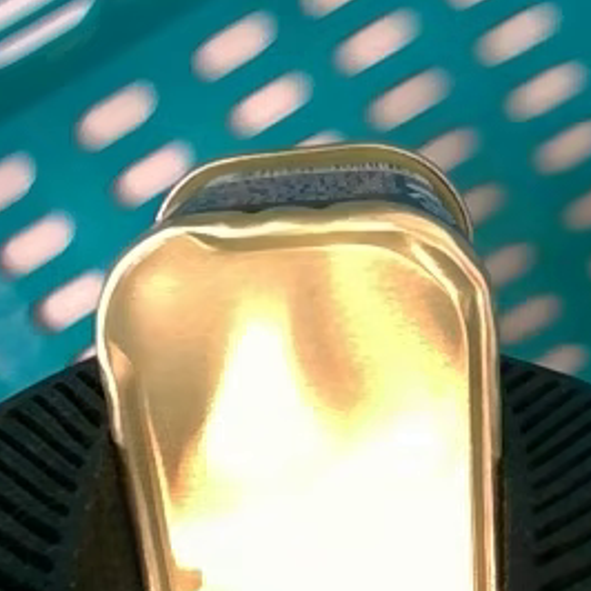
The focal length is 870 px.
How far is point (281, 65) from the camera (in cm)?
24.0
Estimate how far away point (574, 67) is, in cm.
25.5
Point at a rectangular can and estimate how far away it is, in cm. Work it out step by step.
Location: (298, 343)
Edges: (132, 510), (495, 463)
Apparent size = √((495 − 132)² + (510 − 463)²) = 366 px
True size ≈ 4.6 cm
Distance from the camera = focal length × true size ÷ apparent size = 870 × 4.6 ÷ 366 = 10.9 cm
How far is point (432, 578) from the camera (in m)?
0.113
